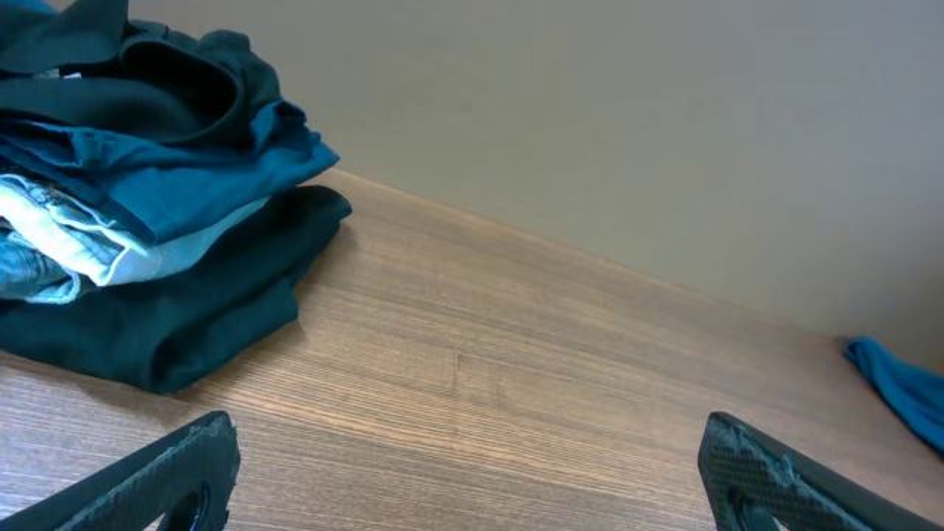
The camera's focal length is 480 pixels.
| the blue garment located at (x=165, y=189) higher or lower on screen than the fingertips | higher |
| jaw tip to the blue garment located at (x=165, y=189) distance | 24.7 centimeters |
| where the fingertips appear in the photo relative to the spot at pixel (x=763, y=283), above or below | below |
